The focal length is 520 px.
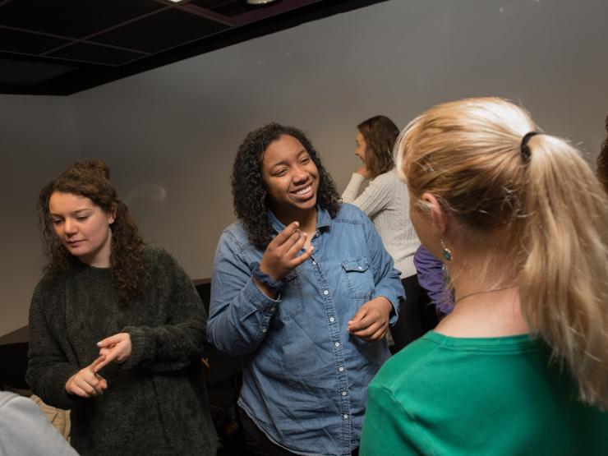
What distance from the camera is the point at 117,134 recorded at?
5.15 m

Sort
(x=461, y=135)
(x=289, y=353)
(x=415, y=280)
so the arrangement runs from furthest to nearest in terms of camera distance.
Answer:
(x=415, y=280), (x=289, y=353), (x=461, y=135)

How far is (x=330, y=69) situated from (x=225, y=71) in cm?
101

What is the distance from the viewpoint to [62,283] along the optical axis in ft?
4.83

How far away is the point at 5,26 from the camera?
124 inches

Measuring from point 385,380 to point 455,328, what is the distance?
11cm

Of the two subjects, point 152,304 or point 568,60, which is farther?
point 568,60

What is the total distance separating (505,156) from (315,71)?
141 inches

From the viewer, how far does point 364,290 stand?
54.2 inches

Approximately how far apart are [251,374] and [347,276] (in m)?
0.38

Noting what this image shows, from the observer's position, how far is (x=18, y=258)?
4.79 metres

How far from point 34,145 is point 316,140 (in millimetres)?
2830

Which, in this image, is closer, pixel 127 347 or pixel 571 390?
pixel 571 390

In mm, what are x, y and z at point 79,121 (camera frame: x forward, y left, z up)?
(5340, 2323, 1104)

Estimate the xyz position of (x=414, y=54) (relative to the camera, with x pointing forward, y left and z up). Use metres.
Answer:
(3.62, -0.77, 1.22)

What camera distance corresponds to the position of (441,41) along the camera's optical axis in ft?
11.5

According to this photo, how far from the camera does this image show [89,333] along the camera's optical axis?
1429 millimetres

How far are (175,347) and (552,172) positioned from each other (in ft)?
3.68

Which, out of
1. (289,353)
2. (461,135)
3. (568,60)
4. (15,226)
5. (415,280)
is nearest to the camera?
(461,135)

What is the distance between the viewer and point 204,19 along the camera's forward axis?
12.0ft

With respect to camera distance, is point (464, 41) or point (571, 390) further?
point (464, 41)

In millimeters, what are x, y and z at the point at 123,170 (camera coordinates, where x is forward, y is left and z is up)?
(5180, 1808, 577)

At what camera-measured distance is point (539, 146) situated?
62cm
